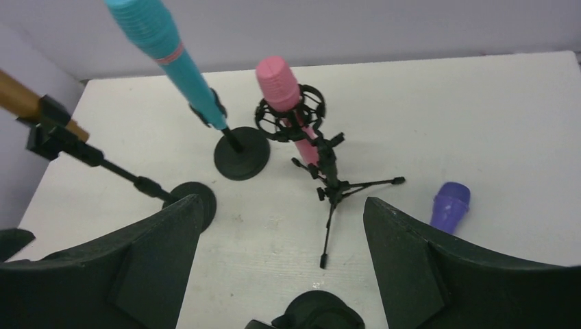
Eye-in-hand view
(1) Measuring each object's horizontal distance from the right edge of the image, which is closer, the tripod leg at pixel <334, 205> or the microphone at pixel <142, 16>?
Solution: The tripod leg.
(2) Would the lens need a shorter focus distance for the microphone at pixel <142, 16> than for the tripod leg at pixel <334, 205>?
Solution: Yes.
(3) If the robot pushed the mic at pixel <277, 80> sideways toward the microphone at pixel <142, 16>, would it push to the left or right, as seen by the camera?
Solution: Left.
